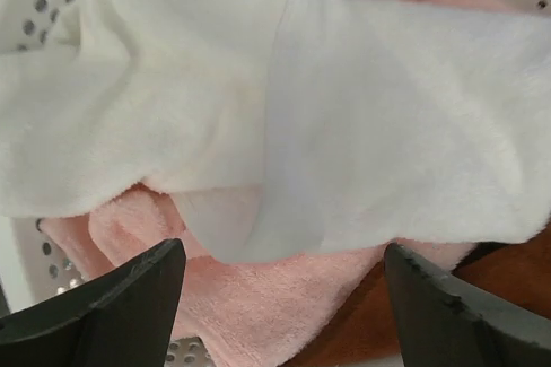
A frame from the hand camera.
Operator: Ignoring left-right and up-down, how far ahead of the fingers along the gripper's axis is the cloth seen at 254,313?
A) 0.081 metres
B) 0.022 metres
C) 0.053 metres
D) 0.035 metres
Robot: B
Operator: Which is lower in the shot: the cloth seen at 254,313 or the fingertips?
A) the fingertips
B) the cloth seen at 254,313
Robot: B
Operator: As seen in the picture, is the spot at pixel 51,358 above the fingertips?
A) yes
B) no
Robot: B
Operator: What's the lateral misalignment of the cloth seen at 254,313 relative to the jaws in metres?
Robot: 0.017 metres left.
